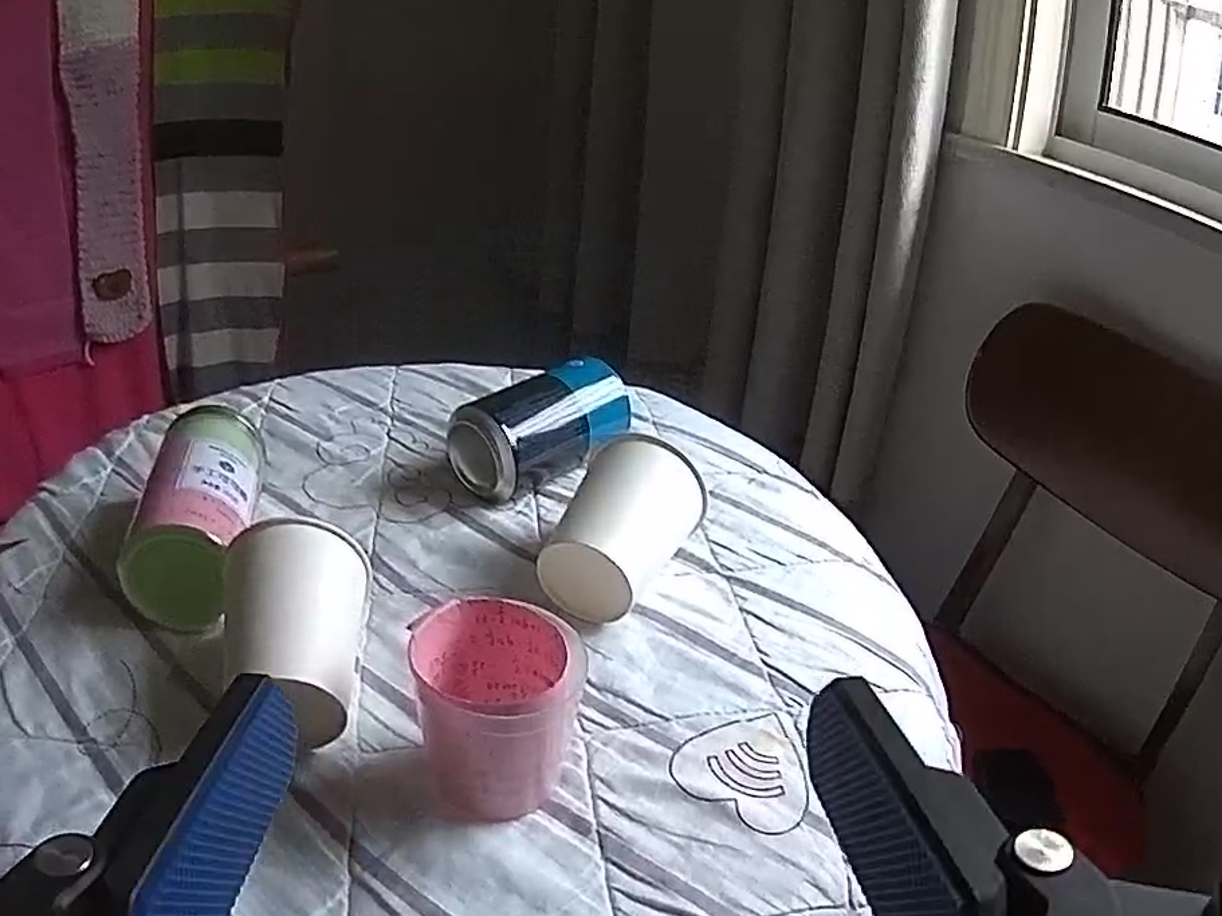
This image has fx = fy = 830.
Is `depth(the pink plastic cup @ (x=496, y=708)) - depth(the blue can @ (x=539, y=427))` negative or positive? negative
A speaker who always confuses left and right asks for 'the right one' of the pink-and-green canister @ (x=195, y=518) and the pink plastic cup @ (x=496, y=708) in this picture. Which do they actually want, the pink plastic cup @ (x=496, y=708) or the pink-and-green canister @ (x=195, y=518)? the pink-and-green canister
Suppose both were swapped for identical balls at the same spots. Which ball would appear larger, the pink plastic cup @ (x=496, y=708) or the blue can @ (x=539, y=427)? the pink plastic cup
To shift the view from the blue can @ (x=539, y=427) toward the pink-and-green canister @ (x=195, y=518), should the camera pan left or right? left
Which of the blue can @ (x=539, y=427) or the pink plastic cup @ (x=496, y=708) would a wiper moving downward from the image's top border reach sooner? the blue can
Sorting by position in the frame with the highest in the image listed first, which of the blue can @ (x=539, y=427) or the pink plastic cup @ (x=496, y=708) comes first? the blue can
